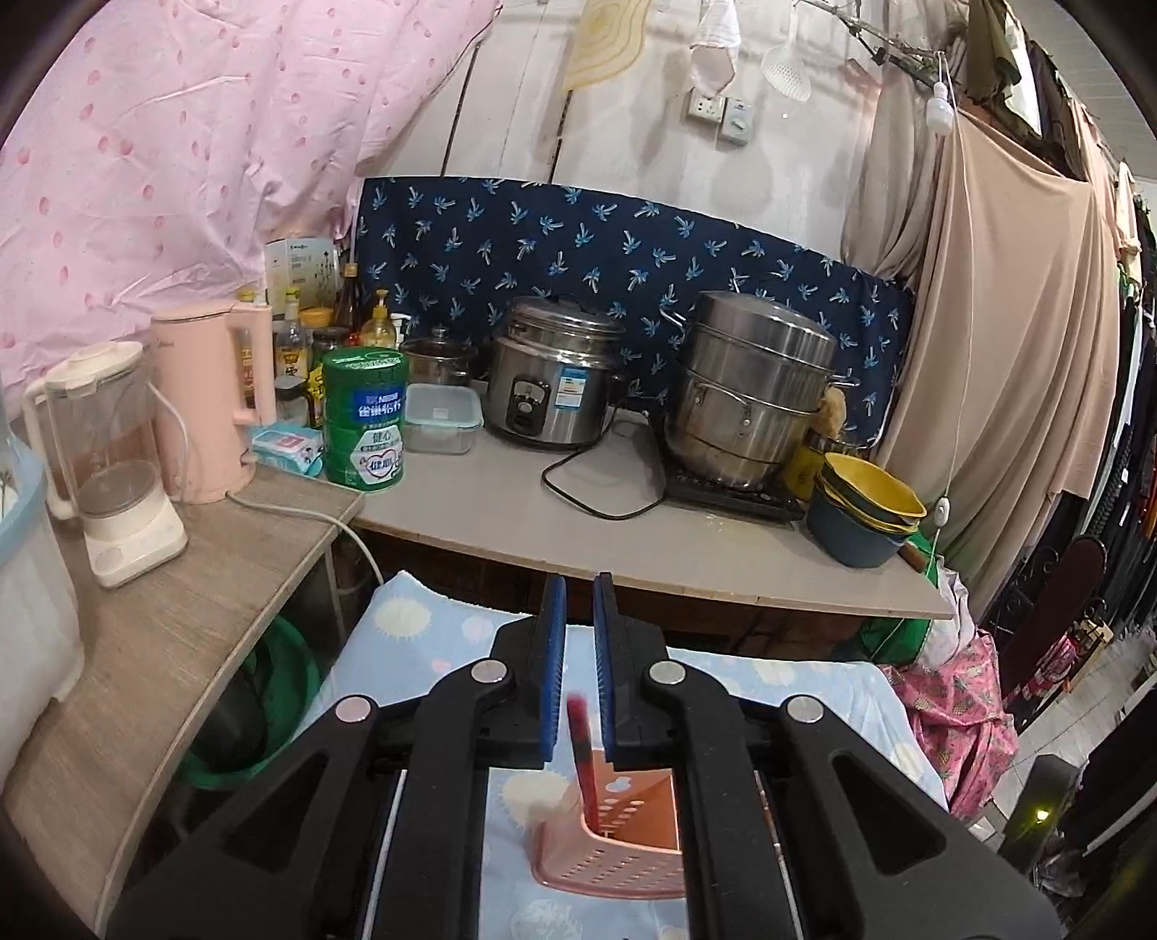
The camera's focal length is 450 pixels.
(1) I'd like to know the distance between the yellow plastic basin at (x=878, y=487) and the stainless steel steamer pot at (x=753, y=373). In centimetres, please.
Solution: roughly 40.5 cm
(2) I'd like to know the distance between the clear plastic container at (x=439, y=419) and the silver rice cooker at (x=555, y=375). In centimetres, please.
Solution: roughly 21.3 cm
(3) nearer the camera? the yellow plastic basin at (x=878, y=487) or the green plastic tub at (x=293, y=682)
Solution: the green plastic tub
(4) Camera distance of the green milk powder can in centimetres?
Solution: roughly 52.1 cm
